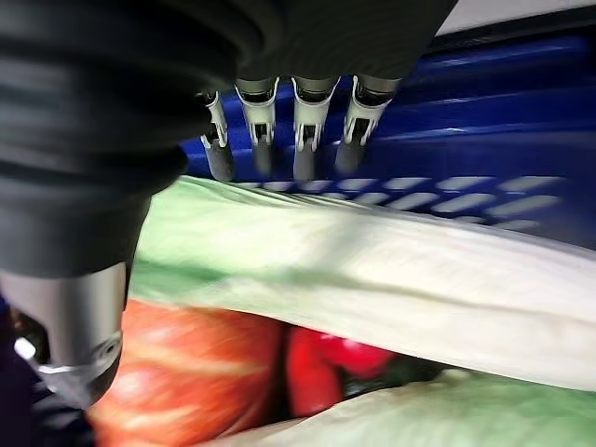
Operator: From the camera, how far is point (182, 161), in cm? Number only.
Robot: 6.5
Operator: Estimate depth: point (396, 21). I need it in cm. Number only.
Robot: 6.3
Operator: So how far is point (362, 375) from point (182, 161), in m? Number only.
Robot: 0.210
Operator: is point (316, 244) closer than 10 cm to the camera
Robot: no
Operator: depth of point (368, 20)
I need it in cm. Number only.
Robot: 6.2
